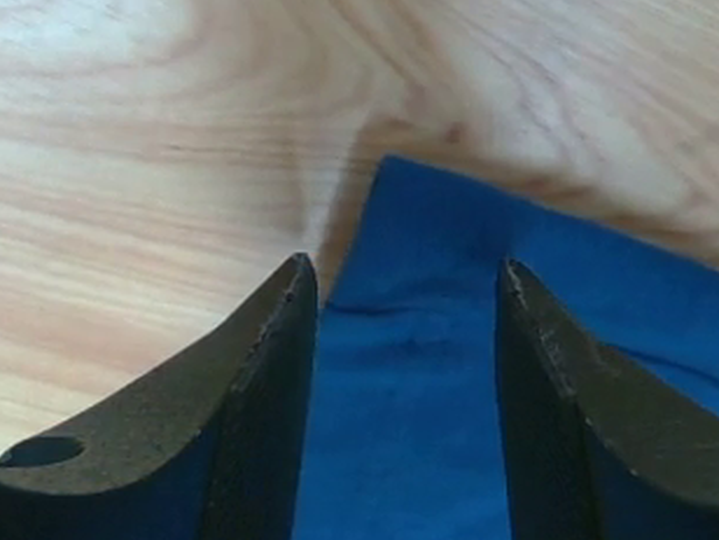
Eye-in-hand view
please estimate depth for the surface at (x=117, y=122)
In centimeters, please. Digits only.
14.3
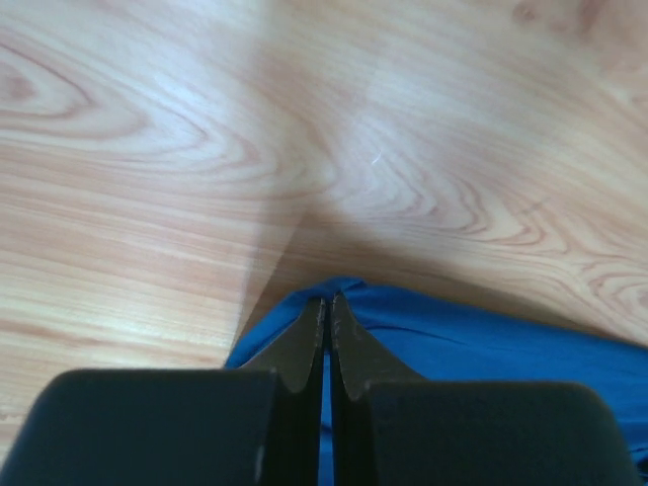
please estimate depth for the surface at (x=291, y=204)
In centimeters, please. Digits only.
15.5
